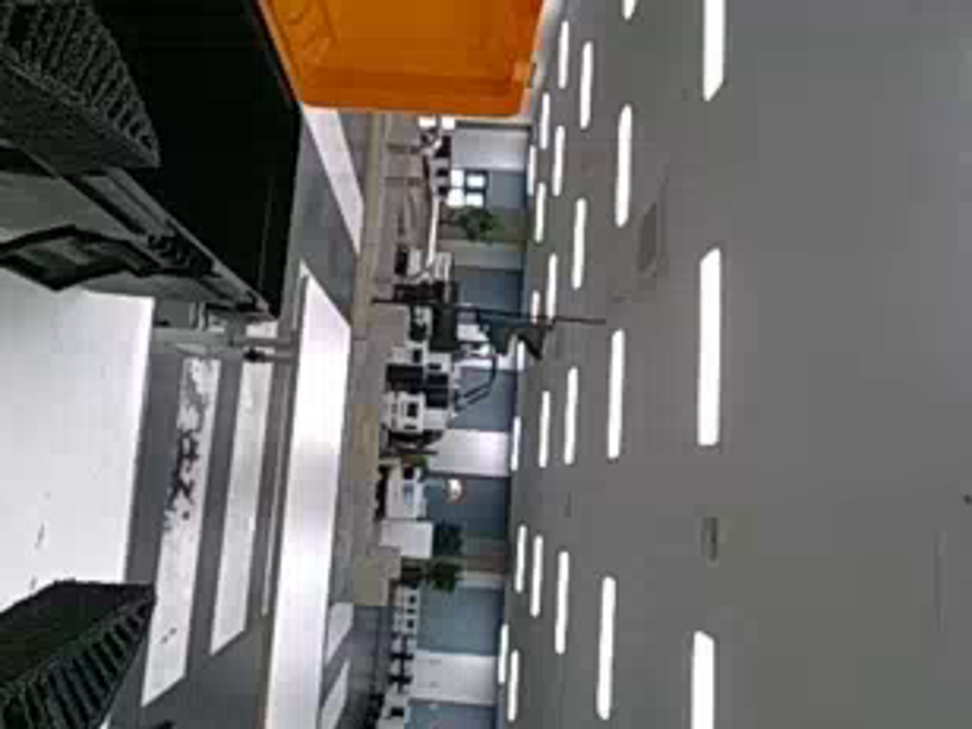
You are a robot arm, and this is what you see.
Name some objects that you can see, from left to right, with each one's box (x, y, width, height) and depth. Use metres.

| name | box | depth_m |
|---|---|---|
| orange plastic bin | [259, 0, 284, 117] | 0.523 |
| green potted plant | [426, 559, 38, 34] | 12.510 |
| green potted plant | [448, 208, 51, 35] | 12.020 |

